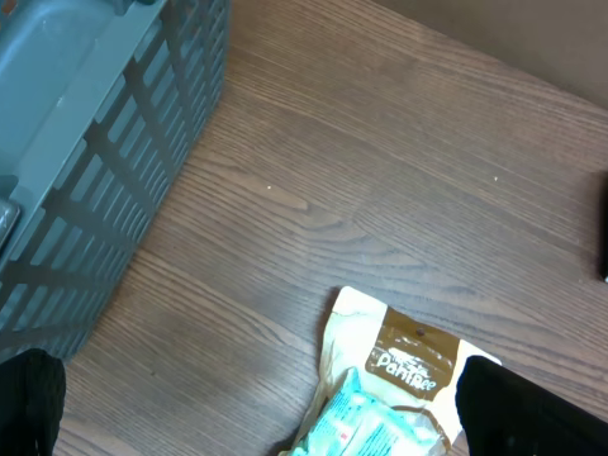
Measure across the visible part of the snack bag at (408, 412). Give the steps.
Actual size ≈ 12.7 cm
Edges: (320, 371), (457, 435)
Size in pixels = √((457 - 320)² + (435 - 371)²) = 151 px
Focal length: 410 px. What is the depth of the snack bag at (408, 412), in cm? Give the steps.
Depth = focal length · actual size / size in pixels = 410 · 12.7 / 151 = 34.5 cm
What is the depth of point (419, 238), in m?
0.418
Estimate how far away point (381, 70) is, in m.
0.456
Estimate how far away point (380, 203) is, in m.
0.425
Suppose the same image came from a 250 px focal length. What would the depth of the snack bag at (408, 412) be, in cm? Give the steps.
Depth = focal length · actual size / size in pixels = 250 · 12.7 / 151 = 21.0 cm
